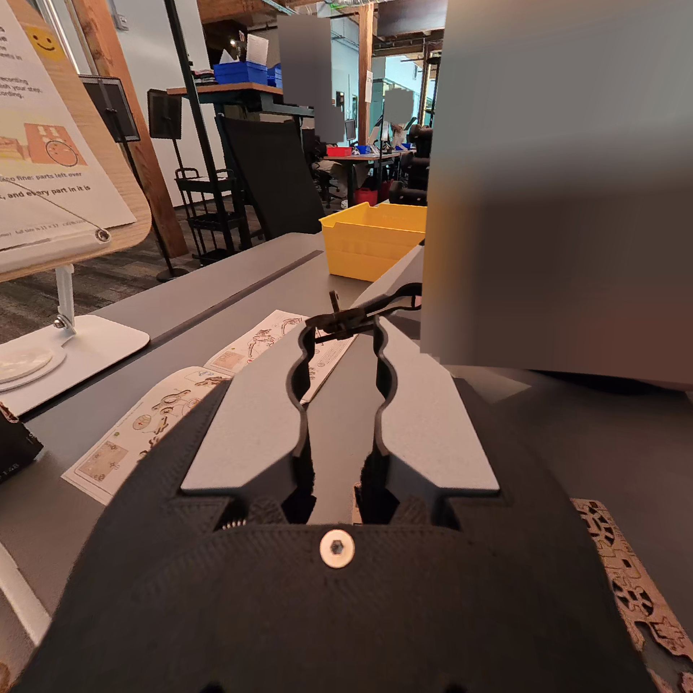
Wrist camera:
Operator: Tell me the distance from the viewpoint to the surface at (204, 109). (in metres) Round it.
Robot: about 4.21 metres
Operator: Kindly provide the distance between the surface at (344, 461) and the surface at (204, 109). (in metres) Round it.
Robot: about 5.69 metres
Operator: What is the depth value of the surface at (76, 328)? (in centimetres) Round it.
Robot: about 40 centimetres
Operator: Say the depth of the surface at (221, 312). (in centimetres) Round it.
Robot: about 45 centimetres
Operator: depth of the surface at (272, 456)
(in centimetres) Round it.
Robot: about 7 centimetres
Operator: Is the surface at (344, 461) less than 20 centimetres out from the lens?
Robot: no
